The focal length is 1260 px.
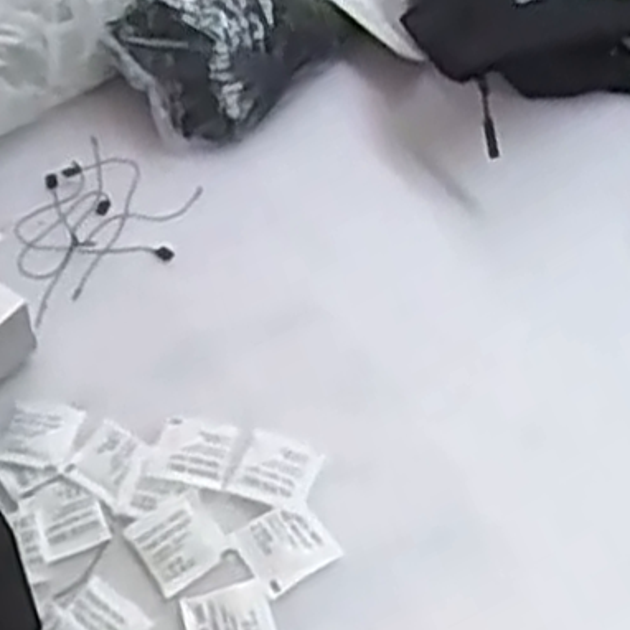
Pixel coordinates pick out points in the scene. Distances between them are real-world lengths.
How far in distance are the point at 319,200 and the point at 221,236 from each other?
0.210 ft

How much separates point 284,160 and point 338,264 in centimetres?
9.1

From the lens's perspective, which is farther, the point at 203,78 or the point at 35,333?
the point at 203,78

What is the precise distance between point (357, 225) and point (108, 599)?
0.270 metres

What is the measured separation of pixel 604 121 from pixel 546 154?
1.80 inches

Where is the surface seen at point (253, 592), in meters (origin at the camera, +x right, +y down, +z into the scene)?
(-0.030, 0.130, 0.608)

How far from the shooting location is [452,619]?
59.7 cm

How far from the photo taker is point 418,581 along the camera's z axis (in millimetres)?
611

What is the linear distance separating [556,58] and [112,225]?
0.299 meters

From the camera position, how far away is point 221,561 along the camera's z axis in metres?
0.619

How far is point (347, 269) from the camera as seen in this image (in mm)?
736

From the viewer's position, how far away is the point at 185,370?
2.290ft

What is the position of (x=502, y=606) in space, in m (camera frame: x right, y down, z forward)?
(0.085, 0.132, 0.600)

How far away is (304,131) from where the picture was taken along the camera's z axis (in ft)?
2.637

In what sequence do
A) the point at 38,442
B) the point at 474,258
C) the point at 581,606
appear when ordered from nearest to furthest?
the point at 581,606
the point at 38,442
the point at 474,258

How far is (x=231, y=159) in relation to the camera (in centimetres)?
79.7

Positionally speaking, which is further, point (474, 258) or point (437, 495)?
point (474, 258)

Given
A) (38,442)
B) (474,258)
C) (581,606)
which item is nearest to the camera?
(581,606)

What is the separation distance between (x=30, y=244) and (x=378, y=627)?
0.314 m

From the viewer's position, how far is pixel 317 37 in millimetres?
831

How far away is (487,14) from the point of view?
73.5 centimetres

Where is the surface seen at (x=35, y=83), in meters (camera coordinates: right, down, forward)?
(-0.174, -0.144, 0.770)

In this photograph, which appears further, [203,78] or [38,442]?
[203,78]
